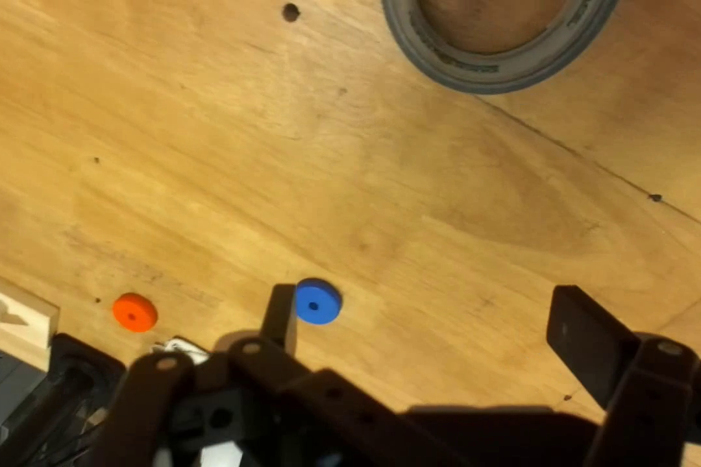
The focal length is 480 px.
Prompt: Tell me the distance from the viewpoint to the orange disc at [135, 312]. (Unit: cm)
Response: 41.2cm.

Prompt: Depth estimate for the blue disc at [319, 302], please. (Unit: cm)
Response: 35.0cm.

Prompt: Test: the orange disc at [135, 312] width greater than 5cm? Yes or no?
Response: No.

